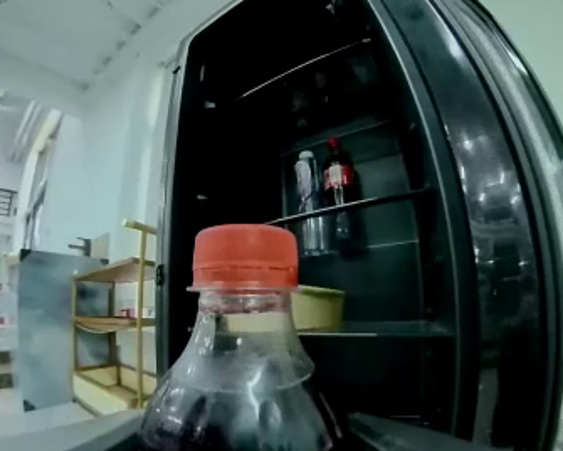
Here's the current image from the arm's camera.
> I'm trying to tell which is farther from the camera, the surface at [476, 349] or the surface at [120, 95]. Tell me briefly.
It's the surface at [120, 95].
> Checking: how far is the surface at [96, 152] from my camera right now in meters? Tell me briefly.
It's about 1.88m away.
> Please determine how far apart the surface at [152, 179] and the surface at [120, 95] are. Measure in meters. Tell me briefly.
Straight line: 0.99m.
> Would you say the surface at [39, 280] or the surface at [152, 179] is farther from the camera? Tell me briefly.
The surface at [152, 179], by depth.
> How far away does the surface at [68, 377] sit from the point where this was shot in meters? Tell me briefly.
Maybe 0.88m.
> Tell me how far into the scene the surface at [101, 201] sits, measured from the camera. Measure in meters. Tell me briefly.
I'd estimate 1.60m.
